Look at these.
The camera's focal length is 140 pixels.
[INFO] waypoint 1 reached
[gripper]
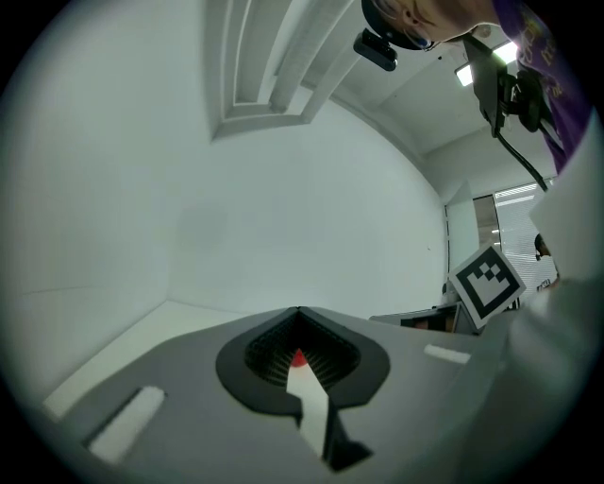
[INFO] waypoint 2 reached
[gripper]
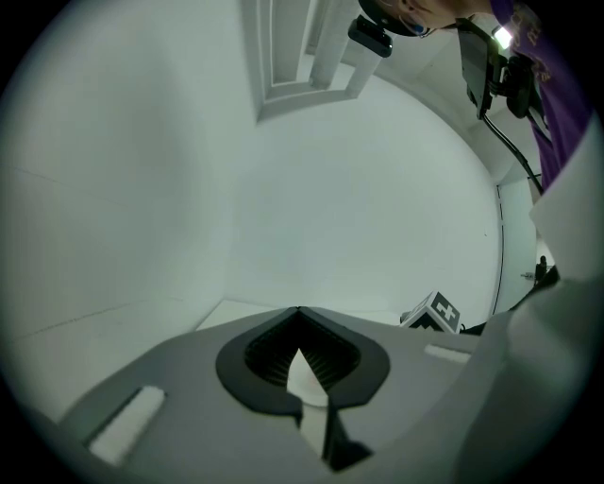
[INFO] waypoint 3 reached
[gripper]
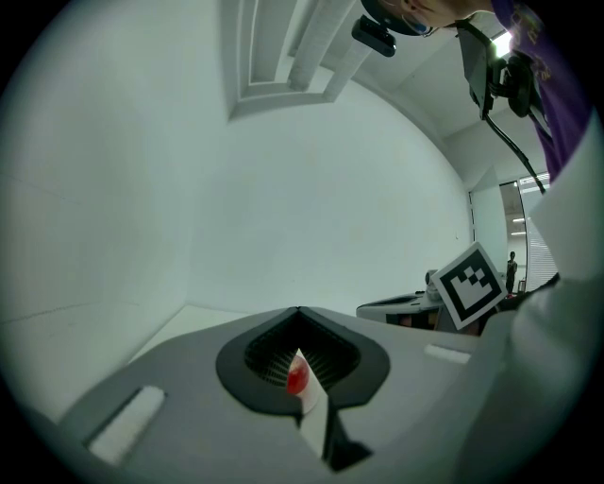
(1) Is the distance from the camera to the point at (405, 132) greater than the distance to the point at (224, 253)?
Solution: yep
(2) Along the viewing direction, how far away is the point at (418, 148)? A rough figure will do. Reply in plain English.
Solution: 987 mm or so.
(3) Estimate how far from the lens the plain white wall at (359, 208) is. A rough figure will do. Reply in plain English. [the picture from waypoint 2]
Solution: The depth is 617 mm.
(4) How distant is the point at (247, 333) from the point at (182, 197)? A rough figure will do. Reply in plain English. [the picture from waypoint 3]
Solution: Around 484 mm.
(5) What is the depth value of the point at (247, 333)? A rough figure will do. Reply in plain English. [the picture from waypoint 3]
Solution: Roughly 68 mm.
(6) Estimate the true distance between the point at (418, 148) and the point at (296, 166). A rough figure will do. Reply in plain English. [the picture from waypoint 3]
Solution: About 1316 mm, straight-line.
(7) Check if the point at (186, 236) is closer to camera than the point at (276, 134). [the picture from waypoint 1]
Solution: yep
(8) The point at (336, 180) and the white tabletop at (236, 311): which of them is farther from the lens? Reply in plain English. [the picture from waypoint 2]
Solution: The point at (336, 180) is the more distant one.
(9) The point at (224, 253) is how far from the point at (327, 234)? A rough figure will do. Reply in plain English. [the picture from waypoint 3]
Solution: Looks like 431 mm.
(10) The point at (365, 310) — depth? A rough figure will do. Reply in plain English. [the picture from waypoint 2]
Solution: 613 mm, roughly.
